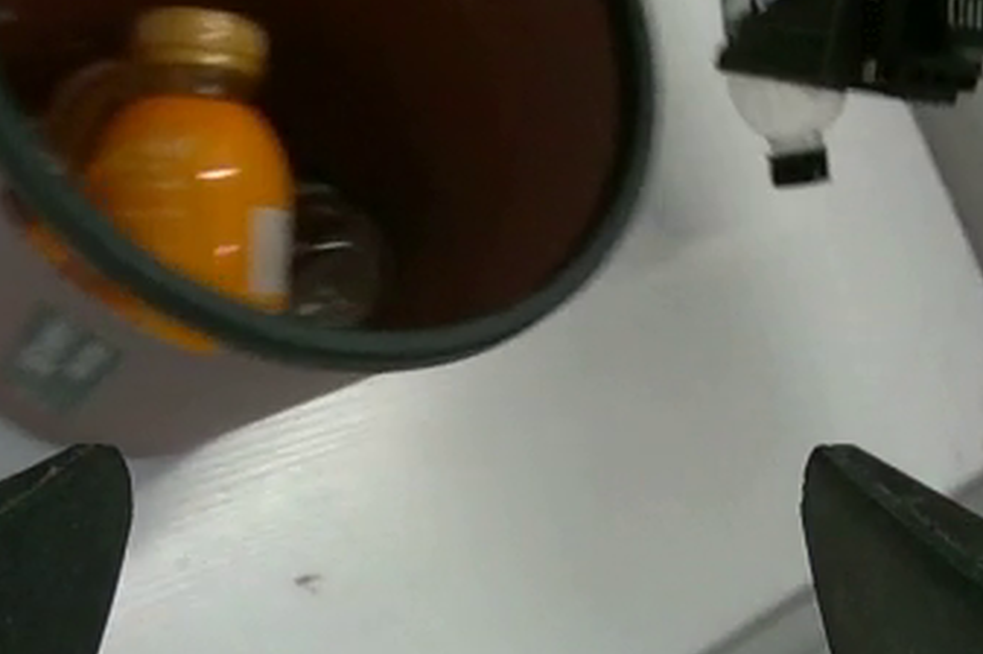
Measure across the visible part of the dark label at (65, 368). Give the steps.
Physical size ≈ 2.7 cm
Endpoints: (20, 342), (96, 386)
Size in pixels = √((96 − 20)² + (386 − 342)²) = 88 px
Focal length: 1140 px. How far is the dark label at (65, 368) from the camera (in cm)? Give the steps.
Depth = focal length × physical size / size in pixels = 1140 × 2.7 / 88 = 35.0 cm
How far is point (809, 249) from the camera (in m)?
0.71
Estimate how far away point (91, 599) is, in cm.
13.9
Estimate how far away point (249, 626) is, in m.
0.47
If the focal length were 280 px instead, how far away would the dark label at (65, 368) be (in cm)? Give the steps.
Depth = focal length × physical size / size in pixels = 280 × 2.7 / 88 = 8.6 cm
